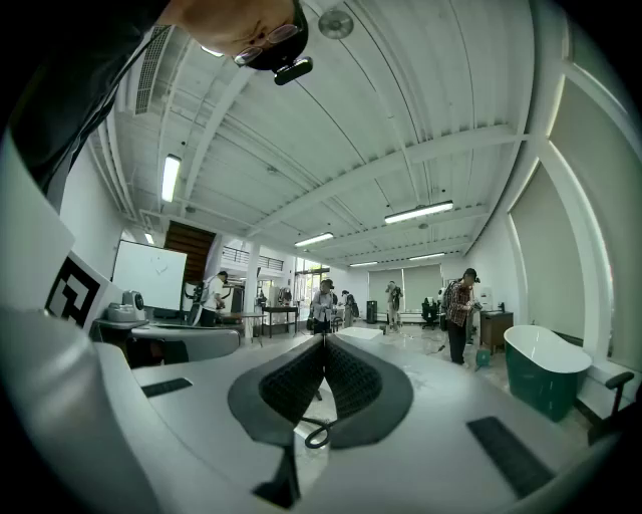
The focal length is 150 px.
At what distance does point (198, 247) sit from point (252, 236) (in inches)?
71.45

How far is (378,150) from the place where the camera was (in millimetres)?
1638

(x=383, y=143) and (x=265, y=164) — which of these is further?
(x=265, y=164)

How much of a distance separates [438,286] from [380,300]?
227.7 cm

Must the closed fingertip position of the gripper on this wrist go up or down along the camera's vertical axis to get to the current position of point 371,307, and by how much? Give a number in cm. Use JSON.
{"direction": "down", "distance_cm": 186.9}

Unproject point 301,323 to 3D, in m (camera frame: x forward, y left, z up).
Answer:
(4.940, 0.795, -2.145)

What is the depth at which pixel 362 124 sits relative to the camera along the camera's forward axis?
1329 mm

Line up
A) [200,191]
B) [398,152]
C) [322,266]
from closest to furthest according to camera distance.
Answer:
[398,152], [200,191], [322,266]

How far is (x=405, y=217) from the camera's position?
97.89 inches

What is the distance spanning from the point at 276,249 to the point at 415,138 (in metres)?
4.425

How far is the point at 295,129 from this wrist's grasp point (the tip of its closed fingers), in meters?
2.055

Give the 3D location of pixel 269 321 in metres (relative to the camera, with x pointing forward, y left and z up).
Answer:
(4.084, 1.600, -1.759)

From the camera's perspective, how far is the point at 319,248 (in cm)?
475.2

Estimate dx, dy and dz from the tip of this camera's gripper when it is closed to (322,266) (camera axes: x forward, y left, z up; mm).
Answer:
(5622, 78, -164)

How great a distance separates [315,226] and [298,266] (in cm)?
213.5

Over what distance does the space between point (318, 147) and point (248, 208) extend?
6.711ft

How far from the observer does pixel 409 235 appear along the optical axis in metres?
4.093

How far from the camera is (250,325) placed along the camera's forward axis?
3.751 meters

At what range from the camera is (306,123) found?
53.03 inches

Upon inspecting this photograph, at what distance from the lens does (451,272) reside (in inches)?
177.23

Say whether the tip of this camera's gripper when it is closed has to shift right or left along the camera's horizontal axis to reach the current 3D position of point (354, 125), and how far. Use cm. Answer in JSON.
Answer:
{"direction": "right", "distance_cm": 33.9}

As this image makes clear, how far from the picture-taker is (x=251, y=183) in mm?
2250

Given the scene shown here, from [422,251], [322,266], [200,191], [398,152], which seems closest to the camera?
[398,152]

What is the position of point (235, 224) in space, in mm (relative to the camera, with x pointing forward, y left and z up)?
(3631, 2366, 965)

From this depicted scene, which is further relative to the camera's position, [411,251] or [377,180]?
[411,251]

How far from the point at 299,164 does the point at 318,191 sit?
0.548m

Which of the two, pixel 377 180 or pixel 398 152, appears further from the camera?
pixel 377 180
